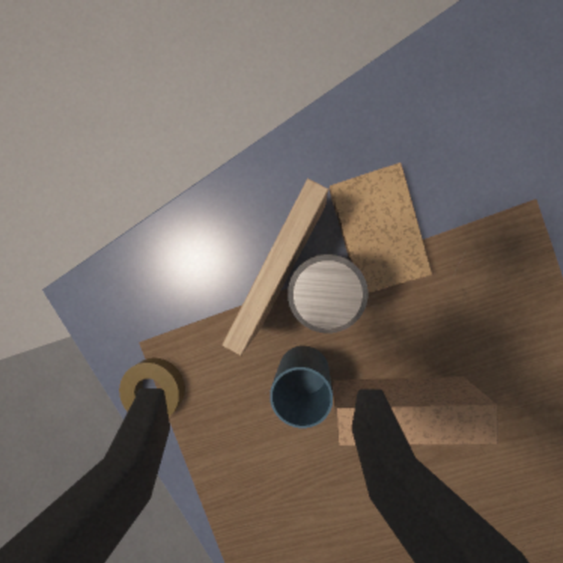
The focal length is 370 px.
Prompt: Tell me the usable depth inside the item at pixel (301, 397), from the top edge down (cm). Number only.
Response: 7

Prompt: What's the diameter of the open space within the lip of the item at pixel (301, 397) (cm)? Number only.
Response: 5

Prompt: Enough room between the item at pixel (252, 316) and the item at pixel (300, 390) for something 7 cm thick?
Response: No

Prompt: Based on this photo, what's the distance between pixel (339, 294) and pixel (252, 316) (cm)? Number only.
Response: 7

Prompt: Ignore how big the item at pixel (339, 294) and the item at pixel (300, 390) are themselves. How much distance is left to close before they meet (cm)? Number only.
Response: 4

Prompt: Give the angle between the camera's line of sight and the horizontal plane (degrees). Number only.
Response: 83

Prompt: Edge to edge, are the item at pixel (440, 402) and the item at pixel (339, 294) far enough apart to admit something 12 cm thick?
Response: No

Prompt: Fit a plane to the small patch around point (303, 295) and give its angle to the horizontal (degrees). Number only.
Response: 0

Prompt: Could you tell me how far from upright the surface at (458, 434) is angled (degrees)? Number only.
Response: 90

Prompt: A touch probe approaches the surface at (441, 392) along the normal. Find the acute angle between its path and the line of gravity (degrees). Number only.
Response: 90

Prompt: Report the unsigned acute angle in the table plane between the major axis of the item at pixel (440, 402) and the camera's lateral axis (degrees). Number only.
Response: 4

